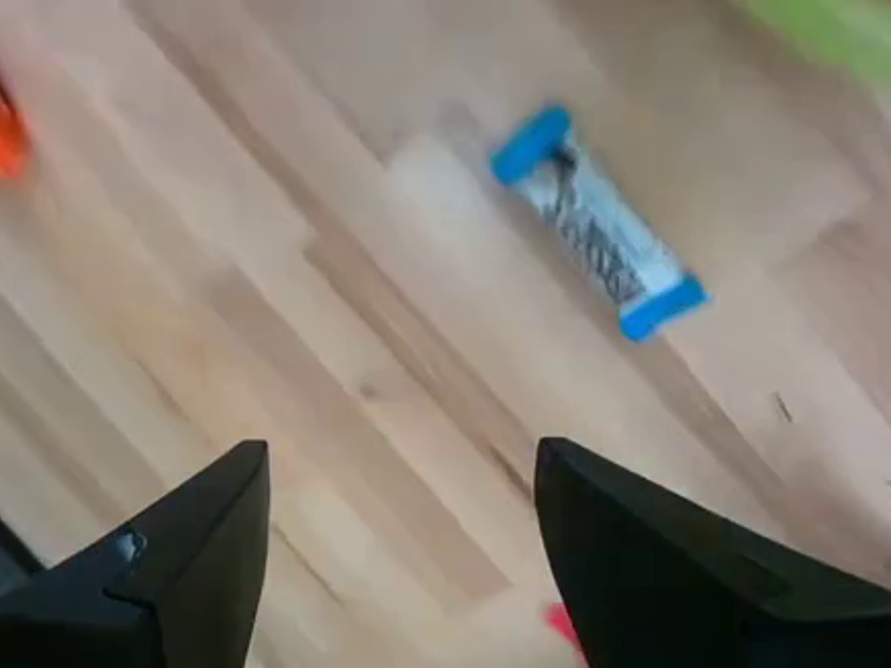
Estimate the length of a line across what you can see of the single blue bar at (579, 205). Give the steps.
True size ~ 9.6 cm
Edge pixels: (518, 127), (669, 321)
Size in the image = sqrt((669 - 518)**2 + (321 - 127)**2) = 246 px
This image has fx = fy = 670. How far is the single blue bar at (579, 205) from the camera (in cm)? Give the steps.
Distance = focal length * true size / size in the image = 670 * 9.6 / 246 = 26.1 cm
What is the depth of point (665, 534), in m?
0.073
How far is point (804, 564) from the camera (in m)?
0.067
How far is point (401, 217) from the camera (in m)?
0.290
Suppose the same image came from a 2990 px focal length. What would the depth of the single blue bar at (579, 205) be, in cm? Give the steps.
Distance = focal length * true size / size in the image = 2990 * 9.6 / 246 = 116.7 cm
